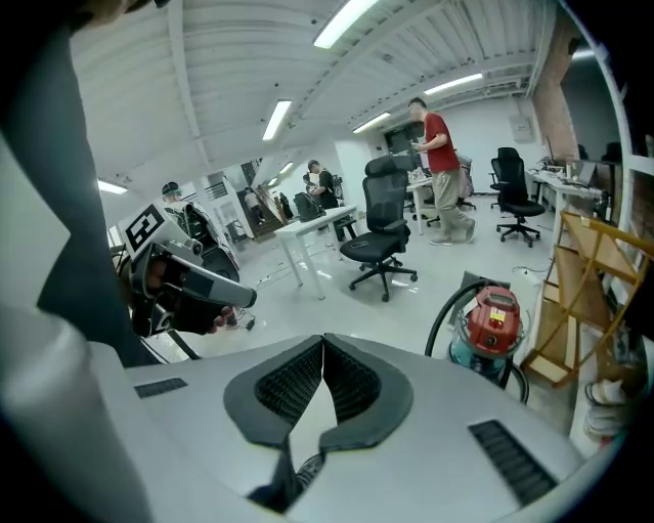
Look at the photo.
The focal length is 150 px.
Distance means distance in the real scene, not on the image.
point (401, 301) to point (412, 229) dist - 1.79 m
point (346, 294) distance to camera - 1.58 m
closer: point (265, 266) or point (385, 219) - point (385, 219)
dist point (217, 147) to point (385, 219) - 3.70 m
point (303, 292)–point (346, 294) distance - 0.56 m
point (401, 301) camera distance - 1.24 m
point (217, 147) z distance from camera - 2.45 m
